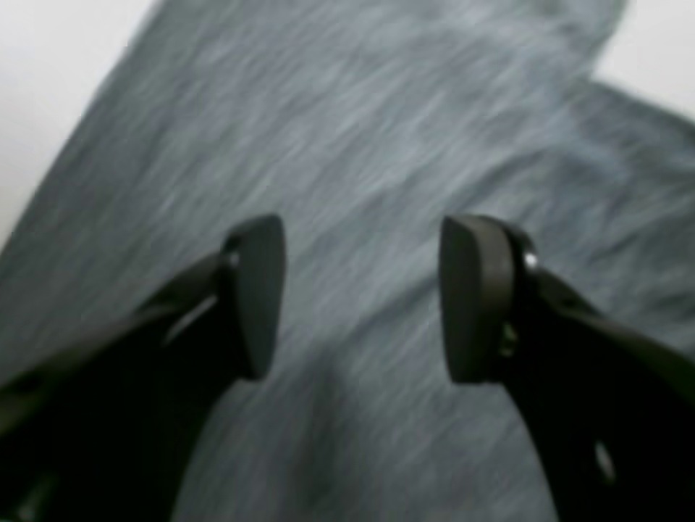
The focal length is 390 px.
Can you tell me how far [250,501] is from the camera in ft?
0.59

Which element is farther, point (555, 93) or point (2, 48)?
point (555, 93)

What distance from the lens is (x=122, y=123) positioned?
18.6 cm

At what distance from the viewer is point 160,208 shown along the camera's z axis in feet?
0.61

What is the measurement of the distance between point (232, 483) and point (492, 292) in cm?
15.9

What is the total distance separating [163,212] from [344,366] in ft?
0.37

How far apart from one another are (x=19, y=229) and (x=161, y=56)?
0.10m

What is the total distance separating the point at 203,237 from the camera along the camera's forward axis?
18.8cm

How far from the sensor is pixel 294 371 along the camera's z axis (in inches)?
7.54

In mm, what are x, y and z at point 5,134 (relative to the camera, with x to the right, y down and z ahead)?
(-140, -52, 167)

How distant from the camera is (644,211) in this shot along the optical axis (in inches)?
9.90

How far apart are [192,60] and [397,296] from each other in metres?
0.16

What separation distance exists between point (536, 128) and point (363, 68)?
11.5cm

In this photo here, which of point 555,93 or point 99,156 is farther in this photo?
point 555,93

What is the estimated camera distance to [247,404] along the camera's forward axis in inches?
7.22

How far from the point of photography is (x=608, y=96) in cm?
26.4

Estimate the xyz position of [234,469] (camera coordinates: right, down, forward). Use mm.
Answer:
(-51, 94, 179)

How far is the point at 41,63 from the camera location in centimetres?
17.3

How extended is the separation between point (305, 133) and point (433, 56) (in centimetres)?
9.5

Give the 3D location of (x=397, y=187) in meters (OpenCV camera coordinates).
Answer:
(0.028, -0.040, 0.215)
